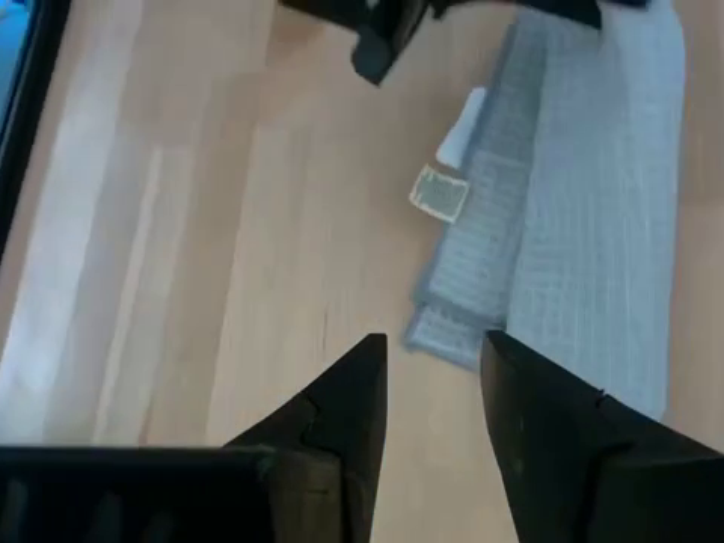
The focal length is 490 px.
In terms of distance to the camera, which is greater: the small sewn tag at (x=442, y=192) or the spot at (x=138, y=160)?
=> spot at (x=138, y=160)
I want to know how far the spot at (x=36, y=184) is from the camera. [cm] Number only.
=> 43.3
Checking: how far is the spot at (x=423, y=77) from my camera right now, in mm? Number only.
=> 309
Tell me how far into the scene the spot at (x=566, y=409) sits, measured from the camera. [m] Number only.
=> 0.069
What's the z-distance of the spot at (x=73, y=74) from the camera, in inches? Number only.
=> 18.1
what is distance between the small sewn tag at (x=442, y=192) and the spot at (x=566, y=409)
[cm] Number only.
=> 22.4
